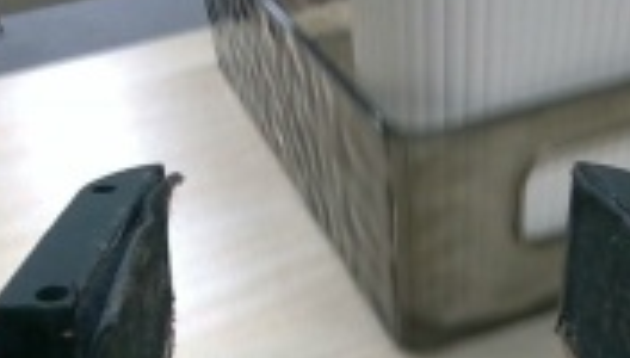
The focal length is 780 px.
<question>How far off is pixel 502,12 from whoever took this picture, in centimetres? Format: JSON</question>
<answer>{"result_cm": 22.3}</answer>
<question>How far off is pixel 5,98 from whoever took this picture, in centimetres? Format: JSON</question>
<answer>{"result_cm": 43.1}</answer>
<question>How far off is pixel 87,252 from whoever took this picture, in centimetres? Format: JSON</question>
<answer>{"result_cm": 8.0}</answer>
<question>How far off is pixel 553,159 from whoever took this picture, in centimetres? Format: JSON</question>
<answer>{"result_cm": 24.3}</answer>
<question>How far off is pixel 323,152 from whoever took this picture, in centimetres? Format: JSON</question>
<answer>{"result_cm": 28.5}</answer>
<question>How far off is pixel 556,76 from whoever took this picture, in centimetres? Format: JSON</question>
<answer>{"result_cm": 24.3}</answer>
